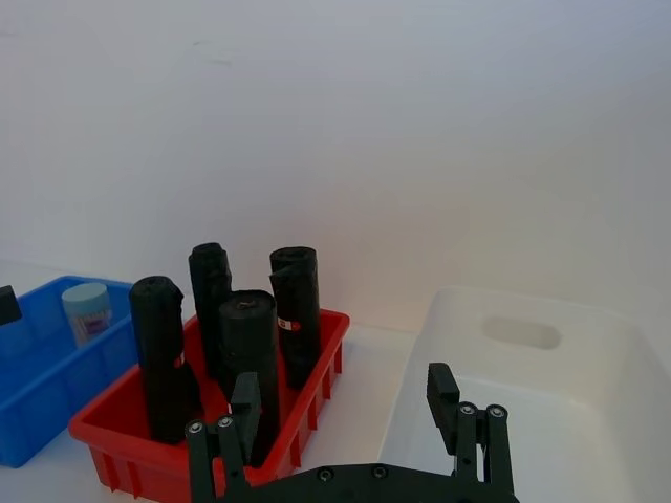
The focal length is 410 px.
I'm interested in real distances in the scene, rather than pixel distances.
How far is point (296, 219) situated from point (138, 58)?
1.000 ft

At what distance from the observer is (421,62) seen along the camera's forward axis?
452mm

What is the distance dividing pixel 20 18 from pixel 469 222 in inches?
26.99

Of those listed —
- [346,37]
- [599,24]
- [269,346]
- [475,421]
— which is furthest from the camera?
[346,37]

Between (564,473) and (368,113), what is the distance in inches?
16.30

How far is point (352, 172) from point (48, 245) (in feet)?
1.938

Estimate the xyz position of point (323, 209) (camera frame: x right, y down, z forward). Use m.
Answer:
(-0.014, -0.057, 0.551)

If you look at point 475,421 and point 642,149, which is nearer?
point 475,421

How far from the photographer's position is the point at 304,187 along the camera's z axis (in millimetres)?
548

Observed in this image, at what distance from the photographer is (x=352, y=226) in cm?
54.7

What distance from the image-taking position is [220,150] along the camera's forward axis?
1.862ft

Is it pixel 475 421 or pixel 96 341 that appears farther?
pixel 96 341

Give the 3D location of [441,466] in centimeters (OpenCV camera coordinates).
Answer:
(9.7, 19.3, 36.8)

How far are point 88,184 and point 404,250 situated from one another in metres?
0.513

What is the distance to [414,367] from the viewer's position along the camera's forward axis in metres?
0.361

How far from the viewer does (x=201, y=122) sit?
561mm

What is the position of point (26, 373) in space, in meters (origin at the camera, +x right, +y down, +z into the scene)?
(-0.366, 0.145, 0.487)

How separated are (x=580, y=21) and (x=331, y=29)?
0.831 ft

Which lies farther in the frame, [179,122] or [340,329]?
[179,122]

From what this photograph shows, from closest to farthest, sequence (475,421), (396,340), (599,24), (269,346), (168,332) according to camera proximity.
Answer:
(475,421) → (269,346) → (168,332) → (599,24) → (396,340)

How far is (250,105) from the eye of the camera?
0.531 metres

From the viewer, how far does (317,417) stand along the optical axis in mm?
408

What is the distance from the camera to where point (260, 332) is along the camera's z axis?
1.020ft
